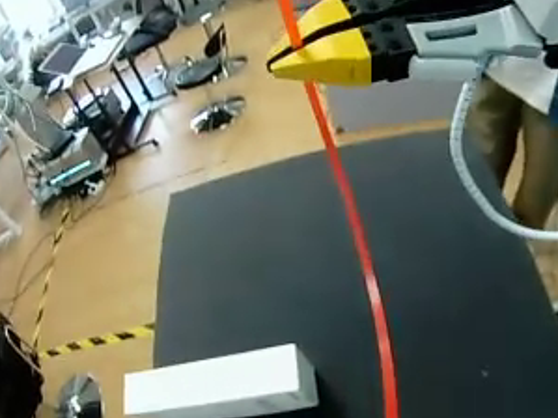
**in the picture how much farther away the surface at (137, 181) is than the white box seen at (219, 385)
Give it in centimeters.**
~192.8 cm

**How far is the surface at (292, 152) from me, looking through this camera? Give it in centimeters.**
~210.7 cm

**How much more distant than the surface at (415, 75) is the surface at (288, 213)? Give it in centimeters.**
~59.6 cm

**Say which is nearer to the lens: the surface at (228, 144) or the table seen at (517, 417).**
The table seen at (517, 417)

